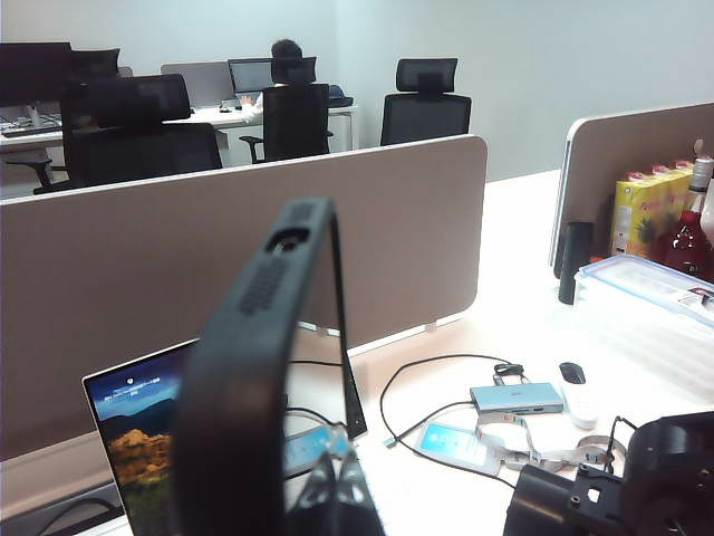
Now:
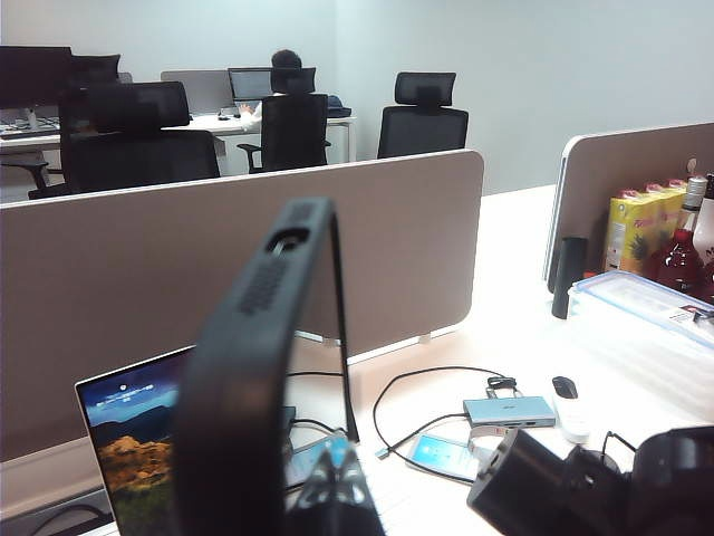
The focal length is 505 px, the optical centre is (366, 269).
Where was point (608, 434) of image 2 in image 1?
[616, 419]
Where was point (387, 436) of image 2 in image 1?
[394, 425]
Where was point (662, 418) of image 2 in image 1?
[671, 401]
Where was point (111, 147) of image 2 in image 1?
[112, 142]
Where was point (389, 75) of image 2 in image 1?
[390, 63]
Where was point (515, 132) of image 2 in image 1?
[519, 117]
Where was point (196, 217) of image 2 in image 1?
[198, 209]
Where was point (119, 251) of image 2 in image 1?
[123, 246]
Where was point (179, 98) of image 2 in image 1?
[179, 91]
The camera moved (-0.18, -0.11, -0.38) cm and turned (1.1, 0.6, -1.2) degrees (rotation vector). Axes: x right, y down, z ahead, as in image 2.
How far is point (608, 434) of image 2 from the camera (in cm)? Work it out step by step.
Same point in image 1: (616, 419)
Lens distortion: small
With the camera's turn undone = (616, 419) rotated by (-1.1, -0.6, 1.2) degrees = (608, 434)
Disparity in x = 608 - 608 = 0 px, too small to triangulate
Estimated depth ≈ 68.8 cm
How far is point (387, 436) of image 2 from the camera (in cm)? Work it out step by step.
Same point in image 1: (394, 425)
Lens distortion: small
With the camera's turn undone = (394, 425) rotated by (-1.1, -0.6, 1.2) degrees = (385, 436)
Disparity in x = 385 - 387 = -2 px, too small to triangulate
Estimated depth ≈ 72.0 cm
